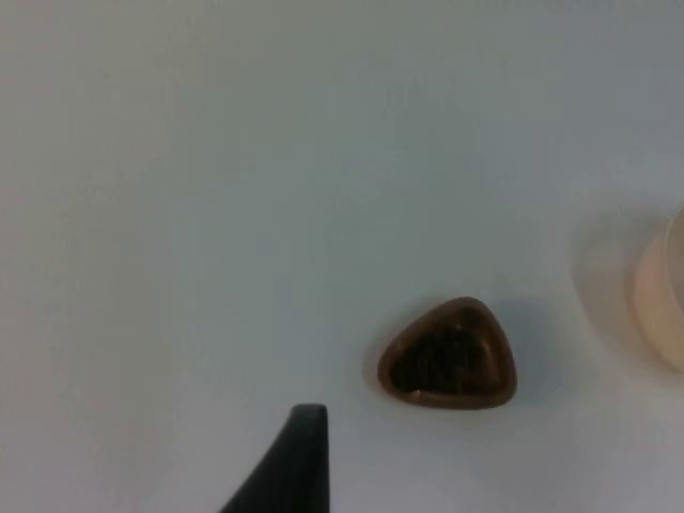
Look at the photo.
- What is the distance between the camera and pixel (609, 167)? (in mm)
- 567 mm, roughly.
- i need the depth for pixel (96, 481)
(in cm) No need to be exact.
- Estimated at 35 cm.
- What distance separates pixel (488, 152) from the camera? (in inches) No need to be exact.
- Roughly 21 in from the viewpoint.
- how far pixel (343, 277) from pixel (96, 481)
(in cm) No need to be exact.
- Somewhere around 19 cm.
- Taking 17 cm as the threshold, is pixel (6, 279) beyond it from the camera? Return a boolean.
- true
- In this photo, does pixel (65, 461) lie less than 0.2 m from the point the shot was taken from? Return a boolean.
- false
